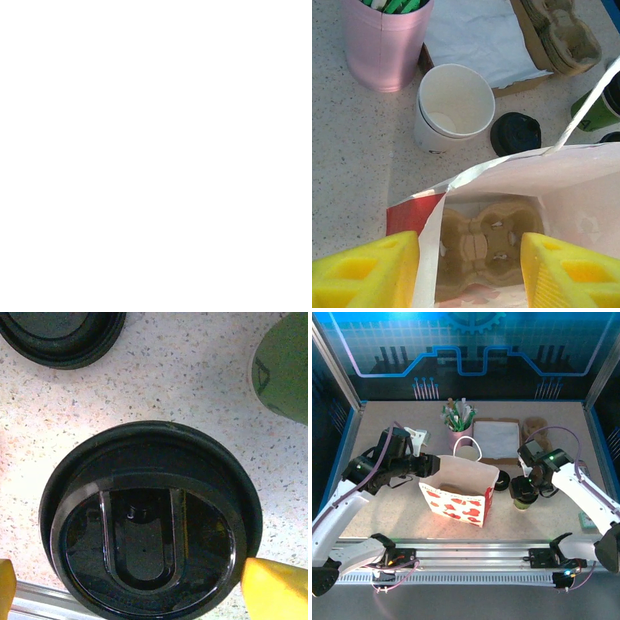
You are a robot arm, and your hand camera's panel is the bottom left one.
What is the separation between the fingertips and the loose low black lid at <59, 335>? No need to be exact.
0.14 m
